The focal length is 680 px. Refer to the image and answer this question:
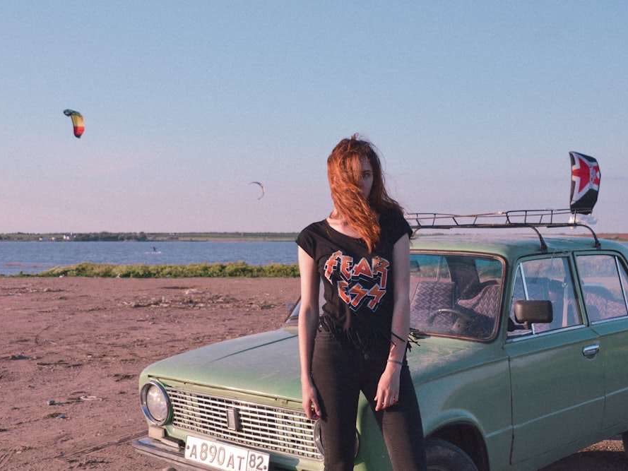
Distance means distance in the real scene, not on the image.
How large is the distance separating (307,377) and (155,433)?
5.19ft

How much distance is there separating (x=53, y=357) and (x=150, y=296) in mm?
10260

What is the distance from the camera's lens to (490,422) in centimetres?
380

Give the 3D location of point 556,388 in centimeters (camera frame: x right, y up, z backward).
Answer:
(153, -96, -431)

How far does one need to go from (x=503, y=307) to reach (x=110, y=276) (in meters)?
31.5

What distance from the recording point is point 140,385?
432cm

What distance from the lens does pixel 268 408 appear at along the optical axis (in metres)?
3.55

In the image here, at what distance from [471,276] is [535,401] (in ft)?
2.79

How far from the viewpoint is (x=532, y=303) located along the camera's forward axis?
3.92 metres

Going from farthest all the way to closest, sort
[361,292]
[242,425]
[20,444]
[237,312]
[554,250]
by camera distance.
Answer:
[237,312]
[20,444]
[554,250]
[242,425]
[361,292]

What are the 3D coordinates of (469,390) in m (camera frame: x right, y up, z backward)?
(0.83, -0.83, -3.66)

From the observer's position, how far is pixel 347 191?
296cm

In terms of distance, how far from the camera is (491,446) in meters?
3.80

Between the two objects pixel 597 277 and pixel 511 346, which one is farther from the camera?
pixel 597 277

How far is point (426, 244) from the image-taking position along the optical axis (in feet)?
15.4

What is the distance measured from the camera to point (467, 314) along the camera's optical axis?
421 cm

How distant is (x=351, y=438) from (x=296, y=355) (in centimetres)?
106

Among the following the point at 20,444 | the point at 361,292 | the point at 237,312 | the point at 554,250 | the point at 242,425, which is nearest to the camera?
the point at 361,292

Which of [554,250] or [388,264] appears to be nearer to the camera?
[388,264]

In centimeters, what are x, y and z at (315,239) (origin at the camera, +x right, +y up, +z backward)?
(1, -2, -303)

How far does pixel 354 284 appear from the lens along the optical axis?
2923 millimetres

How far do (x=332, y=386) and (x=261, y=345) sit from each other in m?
1.51

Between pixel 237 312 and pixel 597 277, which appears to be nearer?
pixel 597 277
